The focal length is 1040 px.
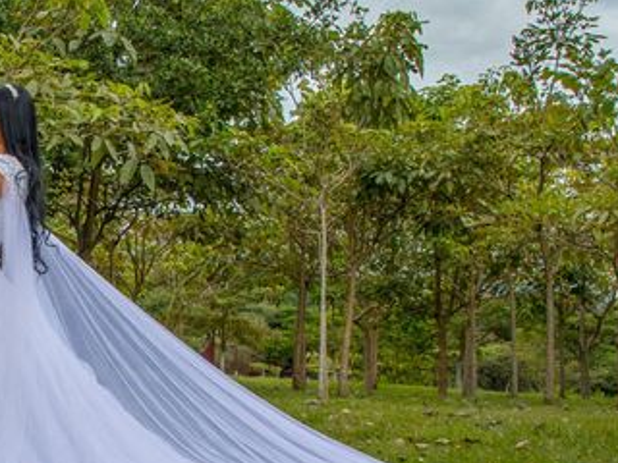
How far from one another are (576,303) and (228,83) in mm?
15306

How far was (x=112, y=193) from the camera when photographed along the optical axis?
12.6 meters

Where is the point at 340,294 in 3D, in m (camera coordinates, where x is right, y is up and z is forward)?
(0.68, -1.33, 22.39)

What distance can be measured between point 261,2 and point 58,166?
3.33 m

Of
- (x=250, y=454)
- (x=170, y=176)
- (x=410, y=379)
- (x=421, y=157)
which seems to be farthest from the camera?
(x=410, y=379)

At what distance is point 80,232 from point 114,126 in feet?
15.6

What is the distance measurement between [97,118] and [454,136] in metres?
8.73

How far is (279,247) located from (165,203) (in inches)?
223

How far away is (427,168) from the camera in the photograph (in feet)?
48.4

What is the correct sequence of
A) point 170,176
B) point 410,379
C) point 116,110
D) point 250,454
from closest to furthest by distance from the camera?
point 250,454 → point 116,110 → point 170,176 → point 410,379

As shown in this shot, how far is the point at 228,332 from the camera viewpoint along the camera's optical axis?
30.7 m

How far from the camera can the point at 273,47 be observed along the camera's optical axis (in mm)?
13236

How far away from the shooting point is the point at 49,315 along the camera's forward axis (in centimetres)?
505

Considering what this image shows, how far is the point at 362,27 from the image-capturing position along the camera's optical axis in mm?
12950

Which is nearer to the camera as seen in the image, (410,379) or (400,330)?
(400,330)

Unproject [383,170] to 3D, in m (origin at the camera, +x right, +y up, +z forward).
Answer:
(1.02, 0.84, 14.29)

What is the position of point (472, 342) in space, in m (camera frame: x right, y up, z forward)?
(2.91, -1.96, 18.73)

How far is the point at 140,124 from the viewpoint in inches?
279

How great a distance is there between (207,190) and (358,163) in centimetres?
293

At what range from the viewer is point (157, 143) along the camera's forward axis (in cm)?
737

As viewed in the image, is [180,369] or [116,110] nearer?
[180,369]

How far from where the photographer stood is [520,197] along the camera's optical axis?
15020 millimetres

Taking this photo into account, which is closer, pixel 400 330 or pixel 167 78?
pixel 167 78
